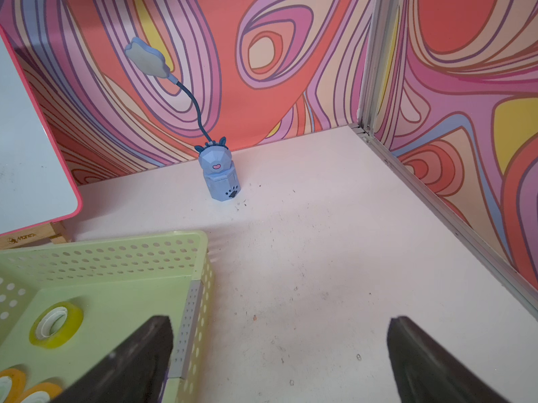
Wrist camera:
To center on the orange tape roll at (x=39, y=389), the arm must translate left.
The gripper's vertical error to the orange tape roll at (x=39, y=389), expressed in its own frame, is 199 mm down.
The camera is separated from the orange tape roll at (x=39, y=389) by 250 mm.
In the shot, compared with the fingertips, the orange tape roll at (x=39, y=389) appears lower.
